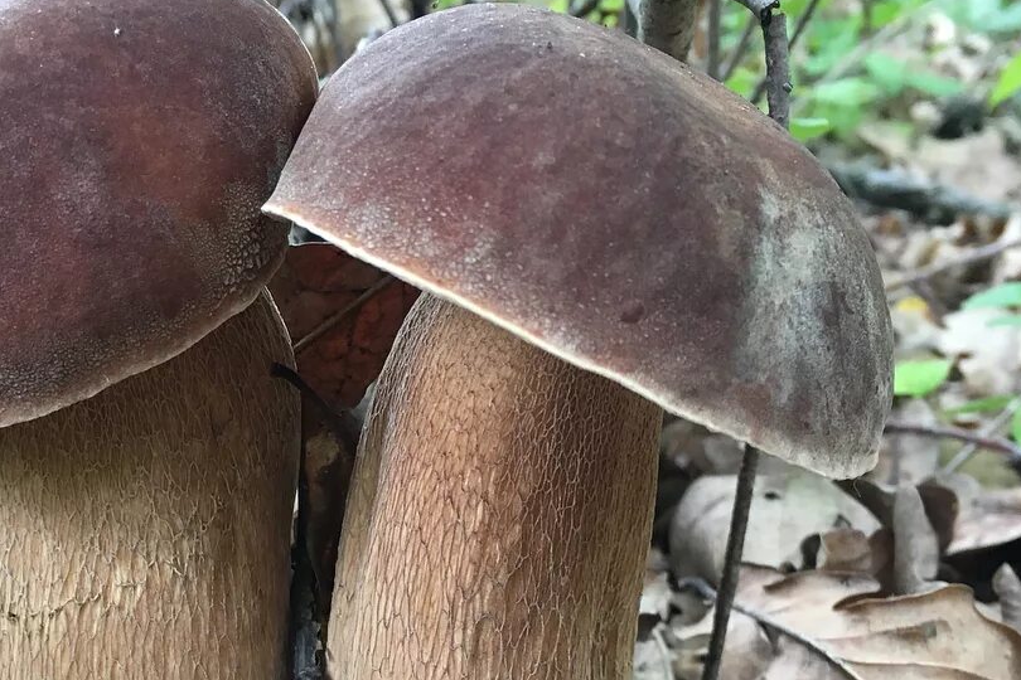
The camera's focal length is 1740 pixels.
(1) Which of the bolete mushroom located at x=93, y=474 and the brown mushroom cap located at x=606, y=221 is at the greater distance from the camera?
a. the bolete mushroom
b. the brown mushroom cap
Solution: a
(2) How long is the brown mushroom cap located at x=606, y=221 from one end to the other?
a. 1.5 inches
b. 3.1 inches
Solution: b
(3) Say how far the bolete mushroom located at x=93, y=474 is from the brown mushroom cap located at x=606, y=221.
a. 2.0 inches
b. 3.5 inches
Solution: b
